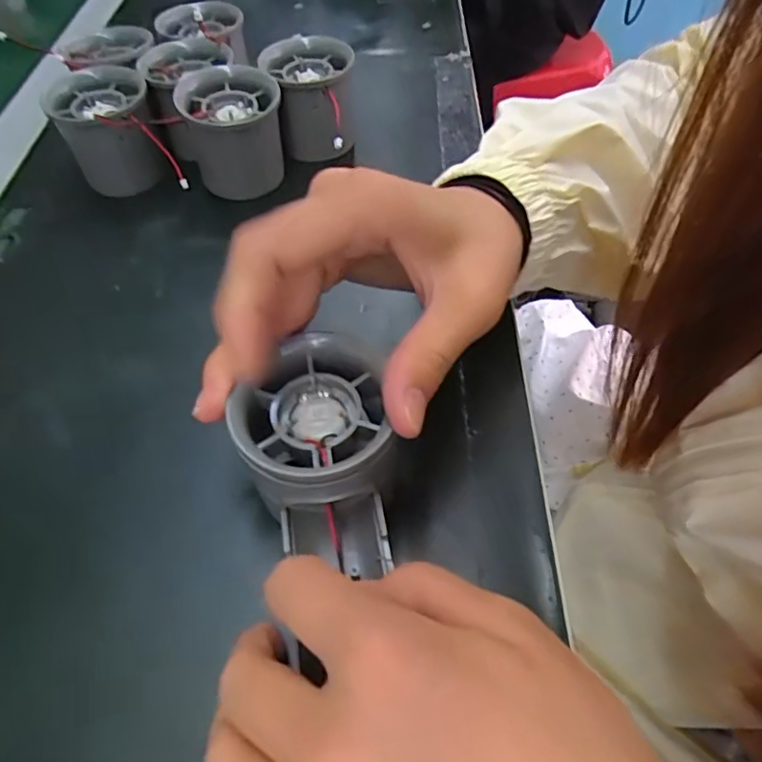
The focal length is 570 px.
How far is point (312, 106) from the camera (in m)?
0.326
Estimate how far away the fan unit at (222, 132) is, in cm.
33.5
